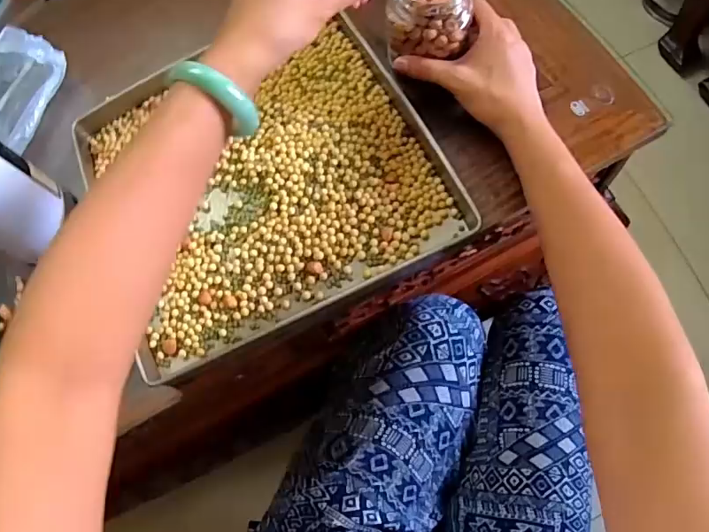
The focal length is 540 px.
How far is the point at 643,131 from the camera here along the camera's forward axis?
45.6 cm

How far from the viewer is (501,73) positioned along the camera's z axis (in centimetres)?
41.1

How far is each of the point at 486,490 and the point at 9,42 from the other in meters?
0.70

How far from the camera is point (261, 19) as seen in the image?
1.015ft

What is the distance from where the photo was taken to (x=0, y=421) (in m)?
0.22

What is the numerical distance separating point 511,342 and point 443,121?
0.724 feet

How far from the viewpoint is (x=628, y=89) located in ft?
1.54

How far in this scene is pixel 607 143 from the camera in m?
0.45

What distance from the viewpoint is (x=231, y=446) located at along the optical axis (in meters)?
0.63

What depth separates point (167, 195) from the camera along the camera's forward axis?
303 millimetres

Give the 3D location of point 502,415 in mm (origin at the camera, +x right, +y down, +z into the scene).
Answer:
(146, 142, 499)

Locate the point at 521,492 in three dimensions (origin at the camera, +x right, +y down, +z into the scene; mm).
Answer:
(164, 213, 471)

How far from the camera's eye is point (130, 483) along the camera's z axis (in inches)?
23.85

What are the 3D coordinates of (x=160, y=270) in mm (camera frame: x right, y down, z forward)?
(-117, 1, 313)
